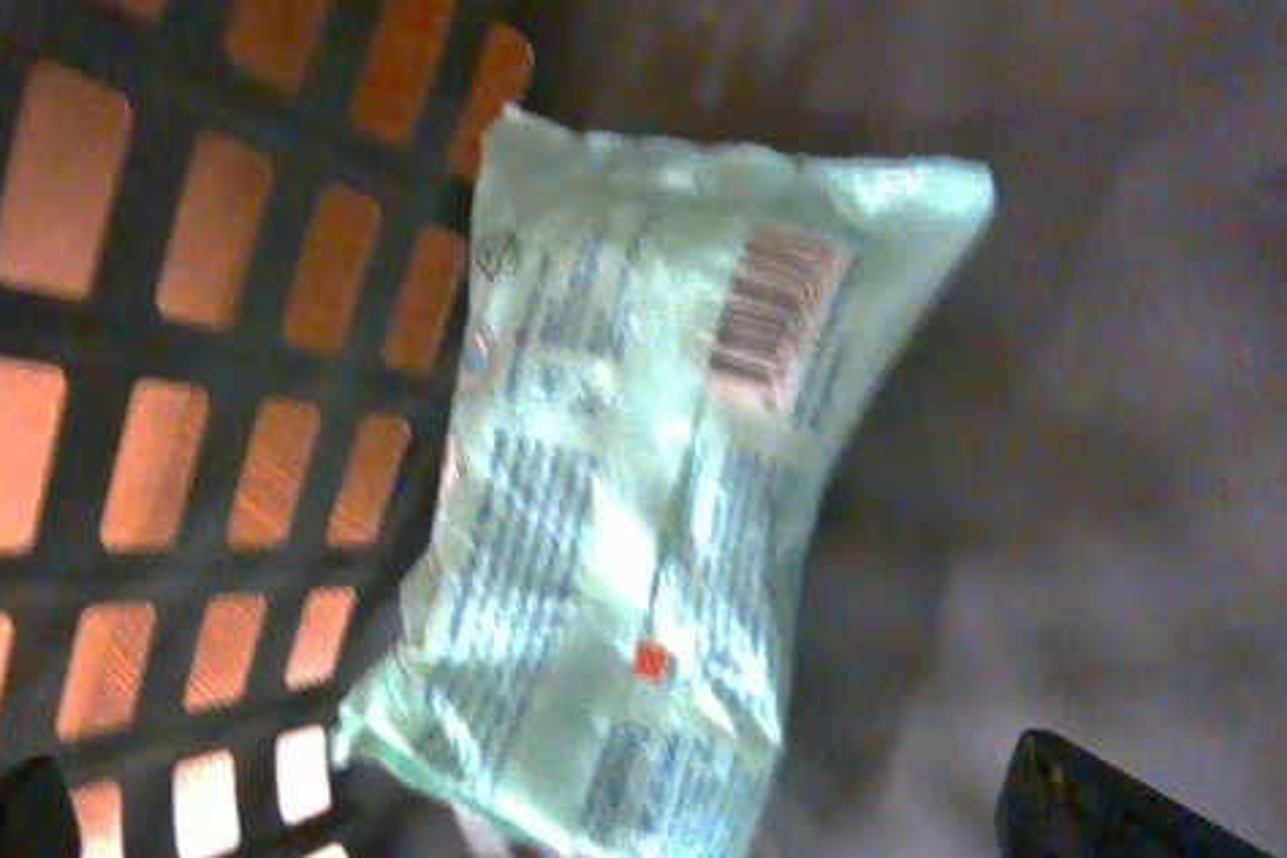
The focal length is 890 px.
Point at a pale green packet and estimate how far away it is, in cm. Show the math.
Position in the image: (707, 283)
Endpoints: (503, 830), (748, 148)
Size in pixels = √((748 - 503)² + (830 - 148)²) = 725 px
Actual size ≈ 11.4 cm
Distance from the camera = focal length · actual size / size in pixels = 890 · 11.4 / 725 = 14.0 cm
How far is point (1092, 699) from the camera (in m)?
0.130
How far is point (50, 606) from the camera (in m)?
0.134
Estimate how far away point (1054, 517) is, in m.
0.132
